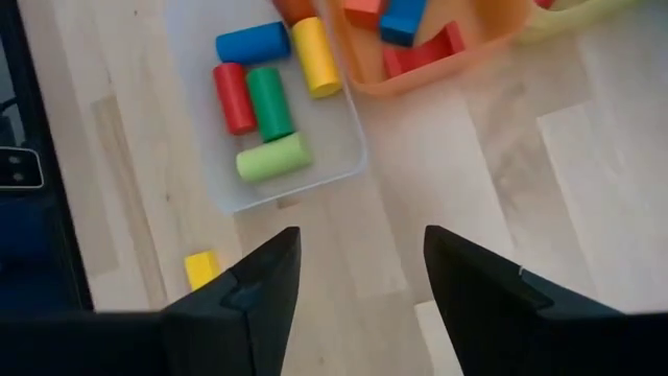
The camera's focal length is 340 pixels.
Q1. Say someone nudges the yellow block near (x=203, y=267) straight toward the middle of the picture. Would it slide right or left?
A: left
B: right
A1. B

Q2. To bring the blue bar block near (x=252, y=46) and the gripper together by moving only the gripper, which way should it go in the camera view: right or left?
A: right
B: left
A2. B

Q3. From the camera's perspective, if the gripper moves sideways to knock the blue bar block near (x=252, y=46) aside, is the gripper side farthest from the blue bar block near (x=252, y=46) its left or right?
A: right
B: left
A3. A

